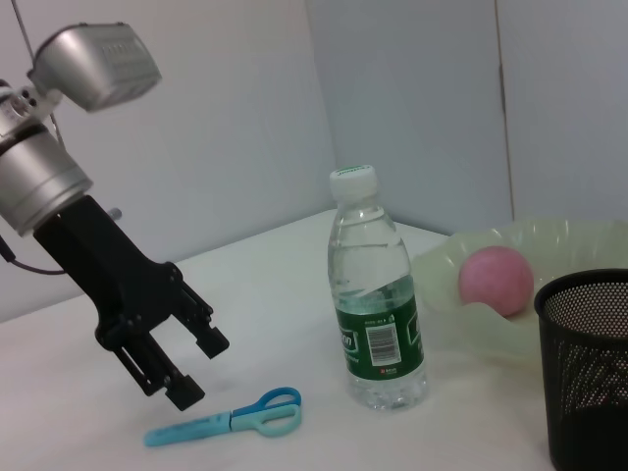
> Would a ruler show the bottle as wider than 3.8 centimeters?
yep
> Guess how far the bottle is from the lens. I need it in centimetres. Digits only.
40.9
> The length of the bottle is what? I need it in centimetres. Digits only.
18.0
